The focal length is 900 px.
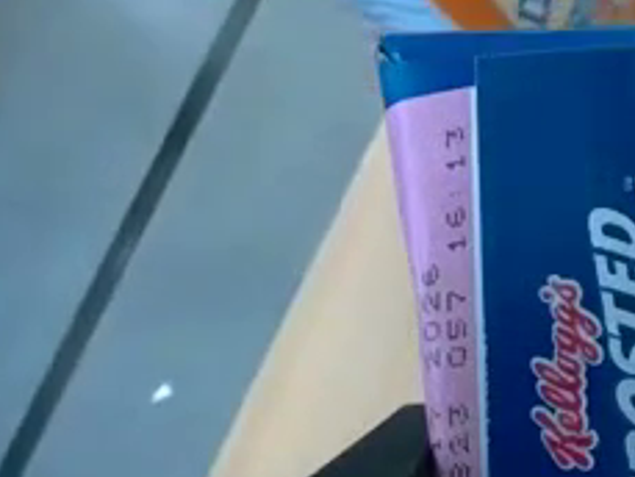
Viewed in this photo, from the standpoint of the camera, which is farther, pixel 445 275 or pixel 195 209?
pixel 195 209

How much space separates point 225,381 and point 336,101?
56.7cm

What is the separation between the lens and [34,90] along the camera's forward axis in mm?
2351

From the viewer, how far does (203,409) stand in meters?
1.712

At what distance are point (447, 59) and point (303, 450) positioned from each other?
0.231 meters

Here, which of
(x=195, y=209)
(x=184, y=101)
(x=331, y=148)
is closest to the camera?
(x=331, y=148)

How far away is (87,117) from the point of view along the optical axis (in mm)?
2200

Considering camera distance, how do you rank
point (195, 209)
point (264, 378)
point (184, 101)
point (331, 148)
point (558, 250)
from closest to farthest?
point (558, 250) < point (264, 378) < point (331, 148) < point (195, 209) < point (184, 101)

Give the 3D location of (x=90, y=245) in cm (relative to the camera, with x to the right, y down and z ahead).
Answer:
(-46.9, 1.8, 204.8)

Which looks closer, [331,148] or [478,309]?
[478,309]

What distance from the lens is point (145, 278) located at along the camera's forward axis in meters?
1.912

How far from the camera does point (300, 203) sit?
1735 mm

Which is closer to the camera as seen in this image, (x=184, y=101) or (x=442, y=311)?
(x=442, y=311)

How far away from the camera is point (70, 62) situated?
2309mm

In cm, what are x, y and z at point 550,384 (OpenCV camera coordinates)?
(2.3, 1.4, 8.6)

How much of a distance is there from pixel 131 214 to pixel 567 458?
196.0cm

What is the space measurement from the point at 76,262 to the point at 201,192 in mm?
344

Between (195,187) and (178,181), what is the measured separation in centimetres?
5.0

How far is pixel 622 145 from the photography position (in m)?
0.087

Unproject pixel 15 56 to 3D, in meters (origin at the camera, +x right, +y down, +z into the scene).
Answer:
(-0.729, -0.447, 2.453)

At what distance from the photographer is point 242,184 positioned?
6.039 feet

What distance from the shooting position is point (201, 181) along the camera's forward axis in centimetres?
191.2
